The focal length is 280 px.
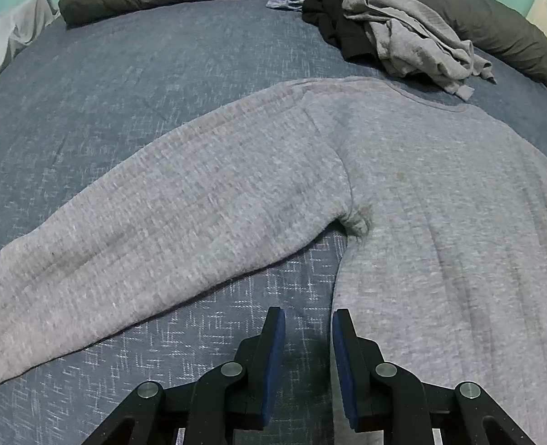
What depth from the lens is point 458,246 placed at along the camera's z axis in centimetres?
24.4

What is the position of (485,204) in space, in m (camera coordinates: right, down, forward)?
(0.259, -0.028, 0.276)

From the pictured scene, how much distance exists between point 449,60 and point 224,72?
0.386 metres

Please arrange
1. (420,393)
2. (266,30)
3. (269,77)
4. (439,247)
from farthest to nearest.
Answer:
(266,30)
(269,77)
(439,247)
(420,393)

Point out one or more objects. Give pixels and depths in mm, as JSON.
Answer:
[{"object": "crumpled clothes", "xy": [411, 40], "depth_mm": 325}, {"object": "grey sweater", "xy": [442, 213], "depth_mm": 263}, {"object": "blue bed", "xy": [170, 67], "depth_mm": 354}]

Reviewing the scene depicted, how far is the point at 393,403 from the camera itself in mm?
58

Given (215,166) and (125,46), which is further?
(125,46)

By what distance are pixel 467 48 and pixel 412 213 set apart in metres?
0.492

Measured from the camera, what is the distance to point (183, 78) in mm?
339

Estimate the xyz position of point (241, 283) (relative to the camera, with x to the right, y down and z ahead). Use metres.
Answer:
(-0.025, 0.046, 0.211)

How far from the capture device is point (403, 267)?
0.729ft

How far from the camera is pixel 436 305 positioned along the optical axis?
8.21 inches

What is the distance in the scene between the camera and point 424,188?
0.908ft

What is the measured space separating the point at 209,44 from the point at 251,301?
415mm

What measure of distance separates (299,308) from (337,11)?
21.19 inches

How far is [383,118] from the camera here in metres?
0.325

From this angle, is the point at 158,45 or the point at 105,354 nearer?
the point at 105,354

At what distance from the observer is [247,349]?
9.2 cm
